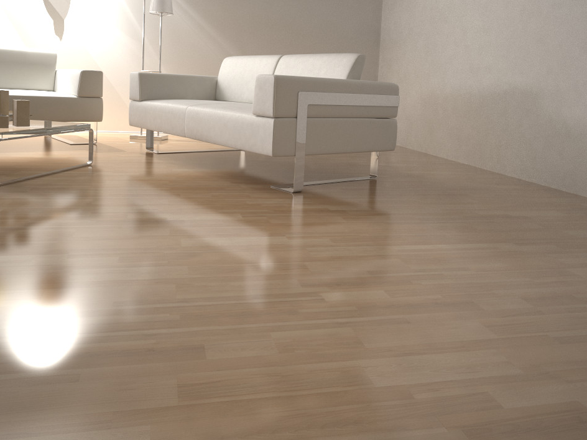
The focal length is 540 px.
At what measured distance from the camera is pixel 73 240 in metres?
1.79

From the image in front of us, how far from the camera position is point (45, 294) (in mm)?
1350

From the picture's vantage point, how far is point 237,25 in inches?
208

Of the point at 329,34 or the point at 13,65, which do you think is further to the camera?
the point at 329,34

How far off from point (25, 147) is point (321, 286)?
10.5ft

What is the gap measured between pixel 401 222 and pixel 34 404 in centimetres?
157

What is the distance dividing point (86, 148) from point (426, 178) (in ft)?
8.00

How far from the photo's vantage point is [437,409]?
97 centimetres

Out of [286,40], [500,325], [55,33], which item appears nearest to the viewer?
[500,325]

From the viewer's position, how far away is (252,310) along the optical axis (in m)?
1.32

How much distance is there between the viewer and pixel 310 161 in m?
3.89

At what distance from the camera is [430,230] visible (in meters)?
2.12

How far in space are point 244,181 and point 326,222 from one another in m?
0.92

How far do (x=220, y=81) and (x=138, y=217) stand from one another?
2.17 m

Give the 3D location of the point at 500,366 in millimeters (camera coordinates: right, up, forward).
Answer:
(405, -283, 1117)

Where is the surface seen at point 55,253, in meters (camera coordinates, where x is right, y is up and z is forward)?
(-0.71, -0.10, 1.65)

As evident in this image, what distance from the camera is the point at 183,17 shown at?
5138 mm

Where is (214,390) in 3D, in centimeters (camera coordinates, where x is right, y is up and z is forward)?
(-14, -29, 99)

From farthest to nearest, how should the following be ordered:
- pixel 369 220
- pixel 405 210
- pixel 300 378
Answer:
pixel 405 210, pixel 369 220, pixel 300 378

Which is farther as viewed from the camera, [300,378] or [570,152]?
[570,152]

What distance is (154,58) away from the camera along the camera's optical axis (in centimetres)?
517

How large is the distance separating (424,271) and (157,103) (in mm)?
2453

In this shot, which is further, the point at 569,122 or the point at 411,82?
the point at 411,82
